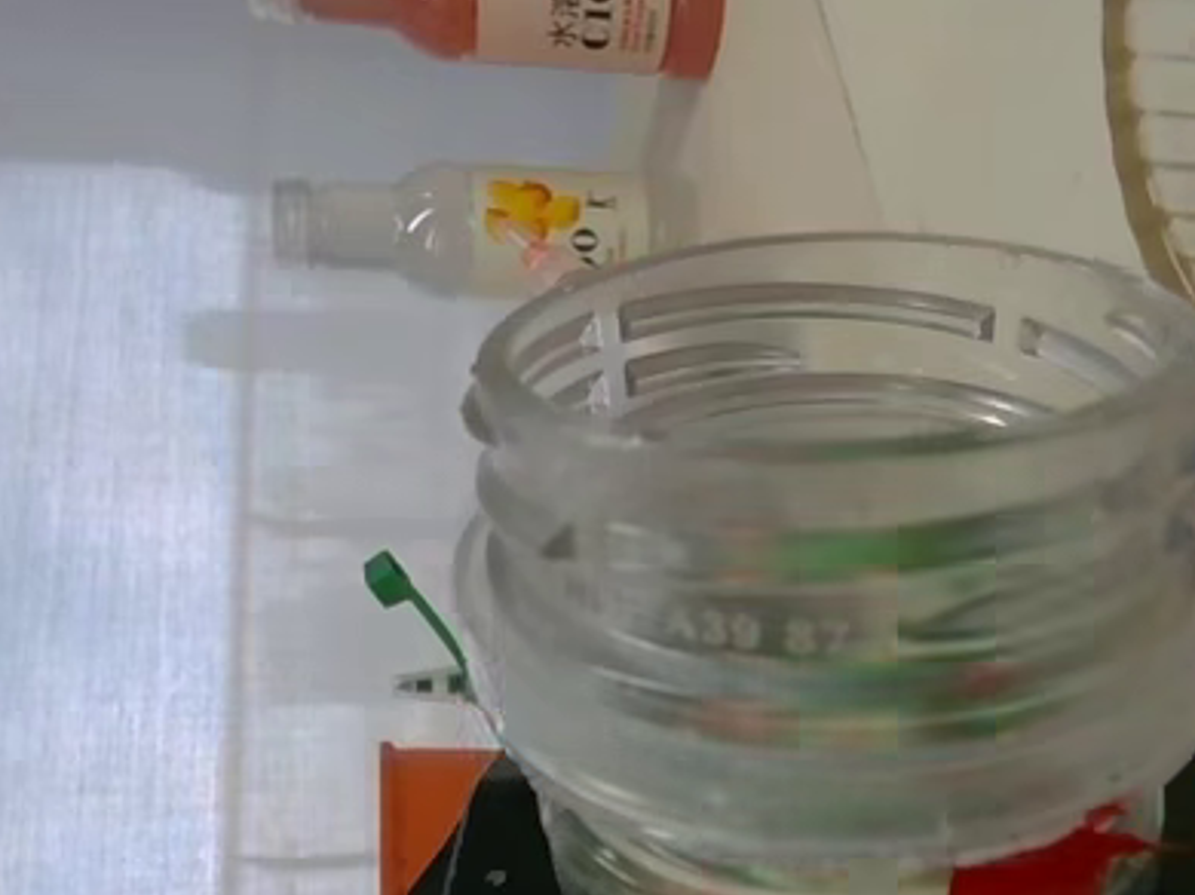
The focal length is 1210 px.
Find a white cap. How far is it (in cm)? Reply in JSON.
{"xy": [323, 222], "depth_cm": 54.3}
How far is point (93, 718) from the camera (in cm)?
74.9
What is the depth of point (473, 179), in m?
0.546
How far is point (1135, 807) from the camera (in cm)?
6.1
